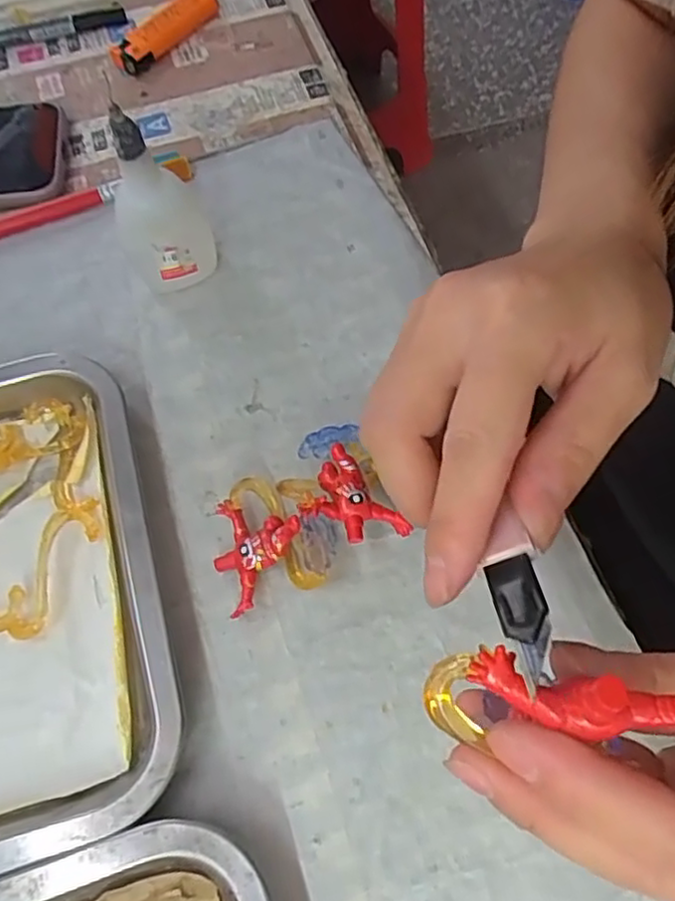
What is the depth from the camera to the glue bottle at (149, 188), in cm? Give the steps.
Edge pixels: (103, 70), (207, 278)
Real size parallel to the image plane ≈ 11.3 cm
Apparent size = √((207 - 103)² + (278 - 70)²) = 233 px
Focal length ≈ 660 px
Distance = focal length · real size / apparent size = 660 · 11.3 / 233 = 32.0 cm
